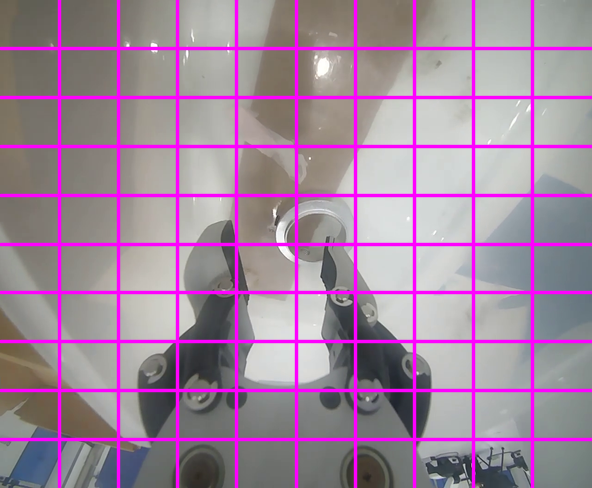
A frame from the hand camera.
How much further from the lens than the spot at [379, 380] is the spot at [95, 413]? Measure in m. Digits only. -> 0.292
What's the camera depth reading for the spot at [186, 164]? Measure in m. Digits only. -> 0.127
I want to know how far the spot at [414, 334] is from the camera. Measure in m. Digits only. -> 0.217
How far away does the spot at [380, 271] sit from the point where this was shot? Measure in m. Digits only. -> 0.170
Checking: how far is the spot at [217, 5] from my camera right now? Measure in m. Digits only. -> 0.085
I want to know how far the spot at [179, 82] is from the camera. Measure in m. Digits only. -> 0.103
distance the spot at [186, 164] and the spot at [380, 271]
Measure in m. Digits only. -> 0.154
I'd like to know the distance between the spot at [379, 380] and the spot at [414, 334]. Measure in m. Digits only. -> 0.191
